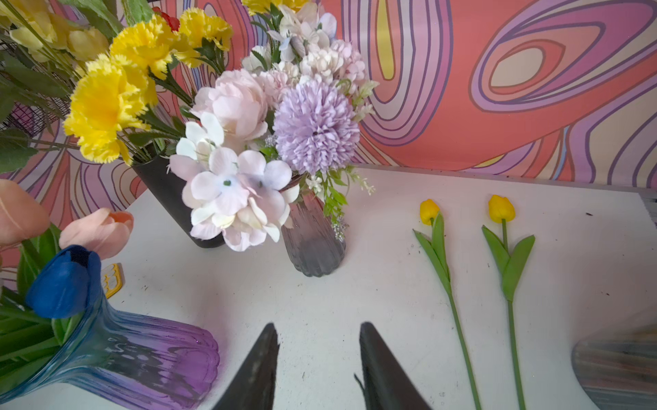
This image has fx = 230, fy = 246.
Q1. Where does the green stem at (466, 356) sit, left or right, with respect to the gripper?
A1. Right for the green stem at (466, 356).

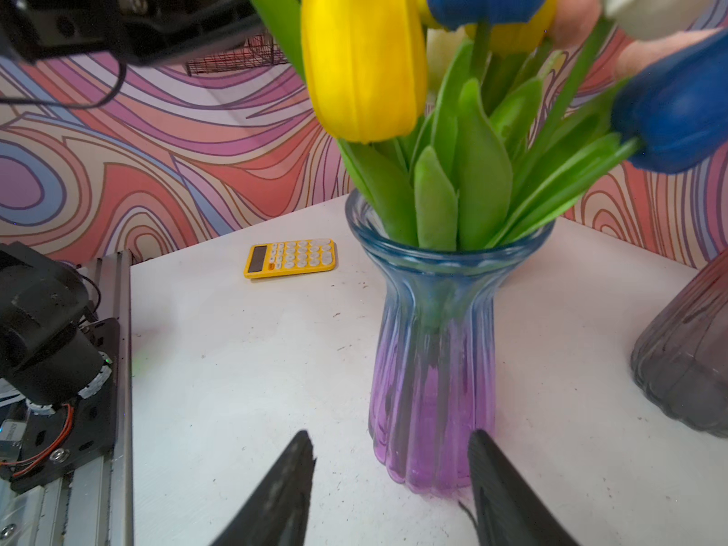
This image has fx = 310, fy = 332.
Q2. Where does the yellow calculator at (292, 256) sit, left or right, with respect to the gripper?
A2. Left for the yellow calculator at (292, 256).

